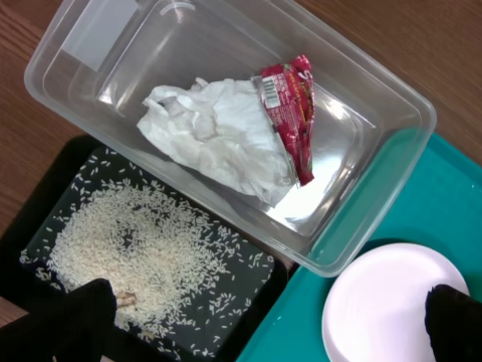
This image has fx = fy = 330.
Which side would I find the black tray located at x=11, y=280 on relative to my fingers, left or right?
left

In the wrist-mounted camera's picture, how far above or below the tool's aim does the white bowl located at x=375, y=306 appear, in m? Round it. Leave out the unit. Use signs: + is up.
-0.24

So how far away from us is the black tray in this picture, in m? Round it. Leave out the unit.
0.36

Would lining up on the white bowl mean heading right? Write 1 for yes and 0 for no.
1

tcp to the white bowl along the approach axis, how far
Give it in m. Round it. Leave out the unit.
0.22

